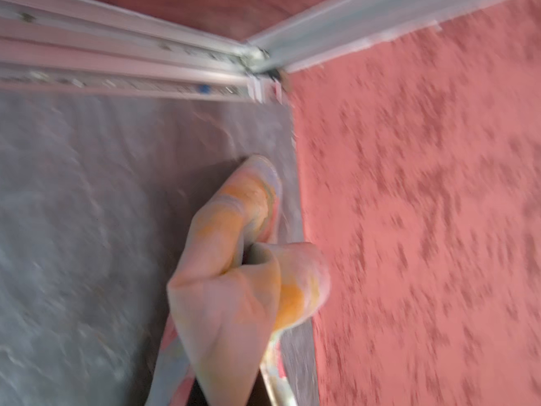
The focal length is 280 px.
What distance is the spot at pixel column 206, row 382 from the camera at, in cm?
The camera sees the spot at pixel column 206, row 382 at a depth of 7.1 cm.
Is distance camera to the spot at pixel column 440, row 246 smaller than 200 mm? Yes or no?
no
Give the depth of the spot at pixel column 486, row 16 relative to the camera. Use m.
The spot at pixel column 486, row 16 lies at roughly 0.231 m from the camera.
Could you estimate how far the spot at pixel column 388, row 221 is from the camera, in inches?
The estimated depth of the spot at pixel column 388, row 221 from the camera is 11.7 in.
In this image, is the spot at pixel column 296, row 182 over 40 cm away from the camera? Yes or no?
no
